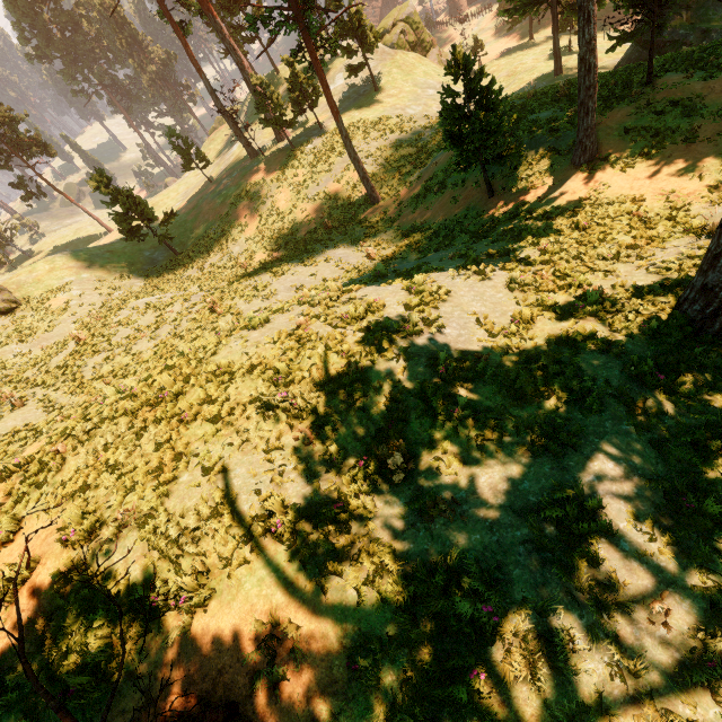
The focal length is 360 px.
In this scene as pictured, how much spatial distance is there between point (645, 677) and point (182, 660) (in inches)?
218

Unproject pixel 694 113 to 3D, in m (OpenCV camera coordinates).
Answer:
(12.59, -9.35, 13.63)

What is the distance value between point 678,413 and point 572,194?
10.9 m

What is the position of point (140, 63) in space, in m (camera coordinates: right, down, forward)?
(-41.51, -55.94, 67.94)

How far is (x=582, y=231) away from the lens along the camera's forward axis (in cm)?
1193

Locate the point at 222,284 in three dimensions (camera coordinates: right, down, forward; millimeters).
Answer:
(-10037, -5531, 26219)

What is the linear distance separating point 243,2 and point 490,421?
55.5 meters

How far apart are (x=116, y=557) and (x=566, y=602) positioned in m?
6.45

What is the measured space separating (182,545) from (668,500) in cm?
728

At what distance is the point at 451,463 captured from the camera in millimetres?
6047

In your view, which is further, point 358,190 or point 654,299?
point 358,190

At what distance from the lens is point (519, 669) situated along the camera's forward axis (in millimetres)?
3904

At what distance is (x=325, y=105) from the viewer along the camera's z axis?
3950cm

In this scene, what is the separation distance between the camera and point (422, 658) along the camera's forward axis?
13.4 feet

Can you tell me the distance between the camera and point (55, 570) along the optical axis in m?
5.82

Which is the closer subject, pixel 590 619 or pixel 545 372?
pixel 590 619

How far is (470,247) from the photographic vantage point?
559 inches

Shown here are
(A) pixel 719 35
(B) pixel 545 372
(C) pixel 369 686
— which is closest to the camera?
(C) pixel 369 686

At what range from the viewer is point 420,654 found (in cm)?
414

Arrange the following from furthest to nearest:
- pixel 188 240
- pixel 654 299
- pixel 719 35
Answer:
pixel 188 240, pixel 719 35, pixel 654 299

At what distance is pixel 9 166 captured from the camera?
1975 inches

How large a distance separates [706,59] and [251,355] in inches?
927

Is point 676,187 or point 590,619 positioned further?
point 676,187
